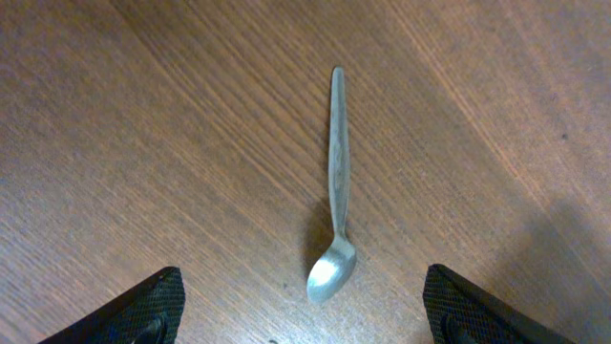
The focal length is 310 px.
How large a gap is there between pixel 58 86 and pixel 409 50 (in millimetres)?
176

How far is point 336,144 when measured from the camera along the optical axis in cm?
16.8

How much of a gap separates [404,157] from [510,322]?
0.124m

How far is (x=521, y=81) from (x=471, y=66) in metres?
0.035

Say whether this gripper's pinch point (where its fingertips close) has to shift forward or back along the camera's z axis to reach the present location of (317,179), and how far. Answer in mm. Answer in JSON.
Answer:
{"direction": "forward", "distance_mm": 75}

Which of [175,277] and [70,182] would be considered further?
[70,182]

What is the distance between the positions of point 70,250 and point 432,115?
205 millimetres

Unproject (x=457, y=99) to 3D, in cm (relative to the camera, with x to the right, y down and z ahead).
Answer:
(8.7, -4.2, 17.7)

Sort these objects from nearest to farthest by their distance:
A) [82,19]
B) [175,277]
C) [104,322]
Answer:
[104,322] < [175,277] < [82,19]

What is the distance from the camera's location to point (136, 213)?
0.515 ft

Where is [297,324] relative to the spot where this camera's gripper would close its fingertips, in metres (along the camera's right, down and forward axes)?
(-0.004, 0.055, 0.085)

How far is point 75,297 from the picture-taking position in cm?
15.8

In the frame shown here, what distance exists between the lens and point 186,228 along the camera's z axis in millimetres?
162

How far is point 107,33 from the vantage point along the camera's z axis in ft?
0.471

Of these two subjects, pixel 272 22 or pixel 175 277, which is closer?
pixel 175 277

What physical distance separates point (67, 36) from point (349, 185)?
0.155m

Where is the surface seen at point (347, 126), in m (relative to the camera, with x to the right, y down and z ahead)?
(0.022, -0.025, 0.168)

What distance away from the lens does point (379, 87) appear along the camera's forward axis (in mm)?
169

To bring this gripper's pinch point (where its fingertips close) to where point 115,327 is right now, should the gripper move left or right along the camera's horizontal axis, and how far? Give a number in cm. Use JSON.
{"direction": "left", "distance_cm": 3.8}

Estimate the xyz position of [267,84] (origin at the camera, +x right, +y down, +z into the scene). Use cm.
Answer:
(-2.0, -4.5, 15.9)

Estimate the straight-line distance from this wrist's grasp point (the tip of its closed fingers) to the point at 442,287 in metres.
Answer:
0.040

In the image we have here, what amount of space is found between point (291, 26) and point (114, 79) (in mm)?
90

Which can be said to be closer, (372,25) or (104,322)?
(104,322)

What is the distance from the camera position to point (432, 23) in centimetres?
16.9

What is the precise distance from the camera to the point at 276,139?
0.163m

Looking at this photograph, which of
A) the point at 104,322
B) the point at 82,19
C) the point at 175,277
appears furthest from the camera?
the point at 82,19

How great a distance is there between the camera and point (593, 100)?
0.632 ft
